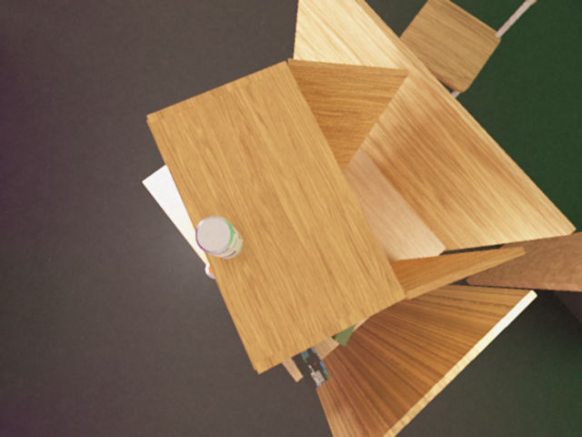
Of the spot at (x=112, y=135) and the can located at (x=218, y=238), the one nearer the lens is the can located at (x=218, y=238).
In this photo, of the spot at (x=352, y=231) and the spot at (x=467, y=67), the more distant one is the spot at (x=467, y=67).
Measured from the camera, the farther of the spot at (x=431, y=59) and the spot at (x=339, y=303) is the spot at (x=431, y=59).
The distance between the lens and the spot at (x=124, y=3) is 2.115 m.
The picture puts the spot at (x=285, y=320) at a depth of 0.548 m.
